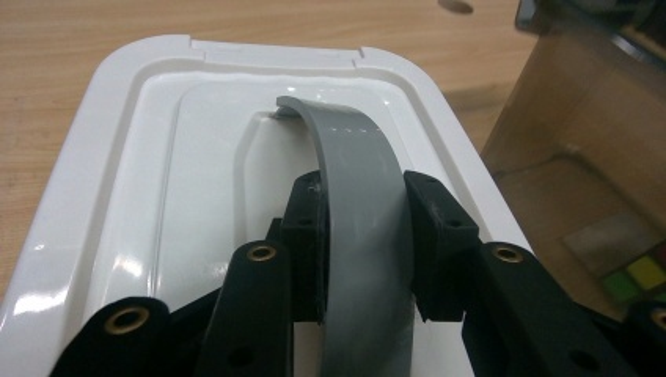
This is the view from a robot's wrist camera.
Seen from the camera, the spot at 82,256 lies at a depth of 95 millimetres.
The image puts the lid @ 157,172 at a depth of 130 millimetres.
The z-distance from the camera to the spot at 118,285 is 98 millimetres.
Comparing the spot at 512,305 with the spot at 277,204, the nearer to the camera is the spot at 512,305.
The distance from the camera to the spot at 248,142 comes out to 154 millimetres.
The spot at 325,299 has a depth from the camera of 77 millimetres.
